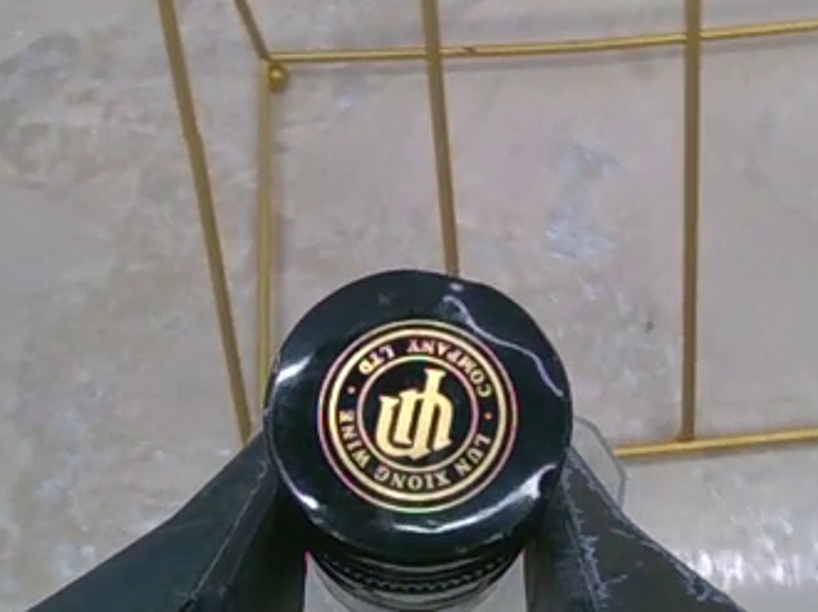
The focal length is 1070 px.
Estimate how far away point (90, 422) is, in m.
0.444
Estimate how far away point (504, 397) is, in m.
0.094
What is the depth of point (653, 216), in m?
0.463
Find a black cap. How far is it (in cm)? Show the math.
Location: (417, 417)
Edge pixels: (290, 494), (566, 381)
Apparent size = √((566 − 290)² + (494 − 381)²) = 298 px
Physical size ≈ 2.6 cm
Depth = focal length × physical size / apparent size = 1070 × 2.6 / 298 = 9.3 cm
